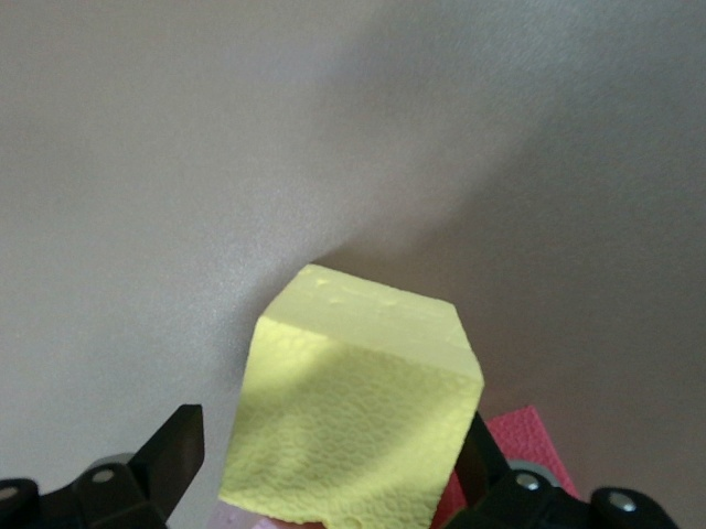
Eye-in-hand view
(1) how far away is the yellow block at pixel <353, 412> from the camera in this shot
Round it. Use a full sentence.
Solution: The z-distance from the camera to the yellow block at pixel <353, 412> is 0.11 m.
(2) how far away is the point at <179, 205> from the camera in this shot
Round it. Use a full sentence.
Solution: The z-distance from the camera to the point at <179, 205> is 0.17 m.
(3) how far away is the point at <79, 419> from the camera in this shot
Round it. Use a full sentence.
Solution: The z-distance from the camera to the point at <79, 419> is 0.19 m.
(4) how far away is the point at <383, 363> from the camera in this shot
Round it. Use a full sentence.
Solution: The z-distance from the camera to the point at <383, 363> is 0.11 m.
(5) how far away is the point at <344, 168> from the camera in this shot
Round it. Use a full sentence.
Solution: The z-distance from the camera to the point at <344, 168> is 0.16 m.
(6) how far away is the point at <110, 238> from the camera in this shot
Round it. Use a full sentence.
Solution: The z-distance from the camera to the point at <110, 238> is 0.17 m.
